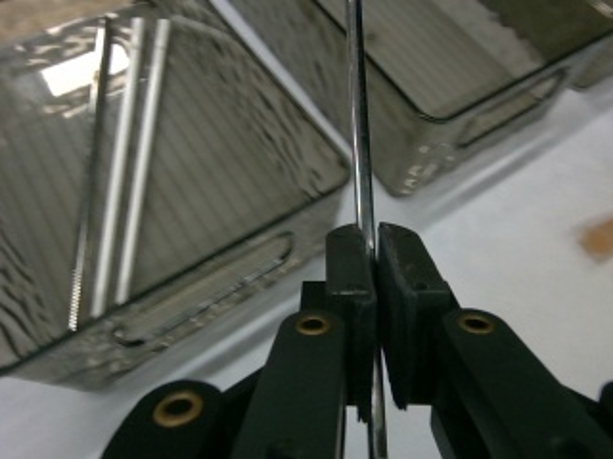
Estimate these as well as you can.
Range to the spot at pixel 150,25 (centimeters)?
31.8
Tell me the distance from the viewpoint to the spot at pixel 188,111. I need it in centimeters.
28.7
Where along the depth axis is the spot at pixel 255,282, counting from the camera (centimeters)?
21.1
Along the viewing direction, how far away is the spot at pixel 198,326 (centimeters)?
21.4
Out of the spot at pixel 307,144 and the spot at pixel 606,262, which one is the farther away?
spot at pixel 606,262
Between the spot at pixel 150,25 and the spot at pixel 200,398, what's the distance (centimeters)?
32.9
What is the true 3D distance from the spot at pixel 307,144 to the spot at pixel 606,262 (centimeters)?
20.1
